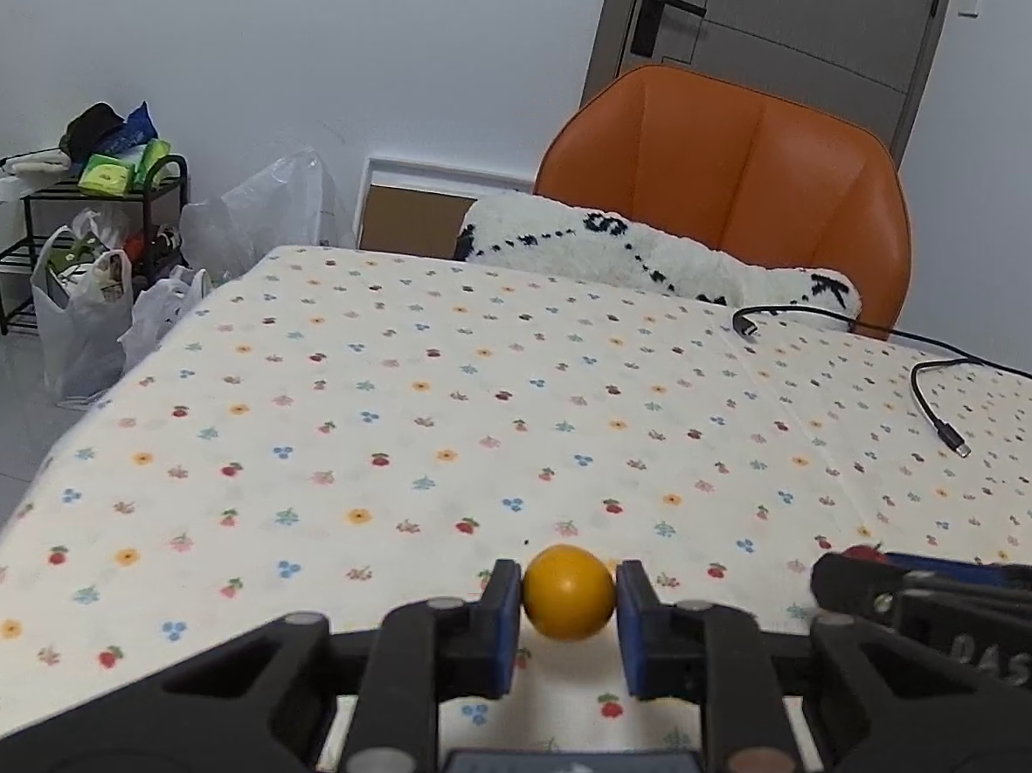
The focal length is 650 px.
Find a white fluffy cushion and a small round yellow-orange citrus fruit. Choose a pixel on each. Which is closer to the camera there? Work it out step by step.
White fluffy cushion: pixel (514, 231), depth ~ 71.7 cm
Small round yellow-orange citrus fruit: pixel (567, 585), depth ~ 14.5 cm
Comparison: 14.5 < 71.7
Closer to the camera: small round yellow-orange citrus fruit
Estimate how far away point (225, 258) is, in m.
1.294
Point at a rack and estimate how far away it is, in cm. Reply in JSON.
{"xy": [66, 190], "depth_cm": 120.0}
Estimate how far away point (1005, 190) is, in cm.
114.7
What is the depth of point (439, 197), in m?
1.454
